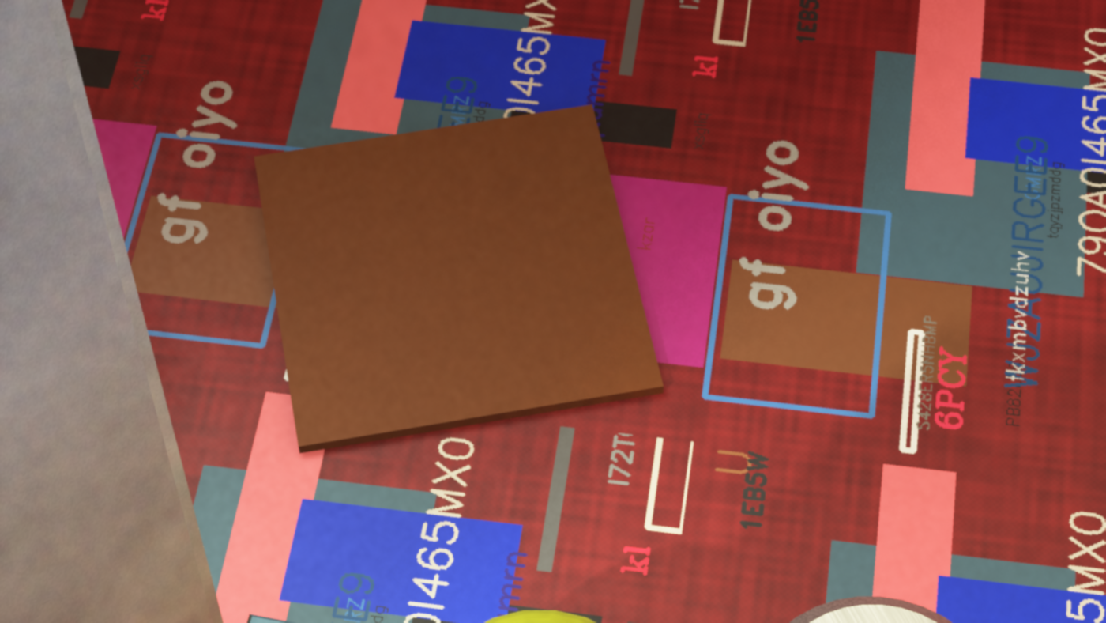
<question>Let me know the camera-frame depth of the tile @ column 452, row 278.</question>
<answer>About 718 millimeters from the camera.</answer>
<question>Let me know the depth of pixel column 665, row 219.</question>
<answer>About 734 millimeters from the camera.</answer>
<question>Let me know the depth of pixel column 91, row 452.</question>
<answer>About 537 millimeters from the camera.</answer>
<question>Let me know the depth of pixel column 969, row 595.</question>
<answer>About 663 millimeters from the camera.</answer>
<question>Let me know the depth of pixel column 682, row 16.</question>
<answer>About 778 millimeters from the camera.</answer>
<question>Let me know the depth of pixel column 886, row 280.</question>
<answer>About 721 millimeters from the camera.</answer>
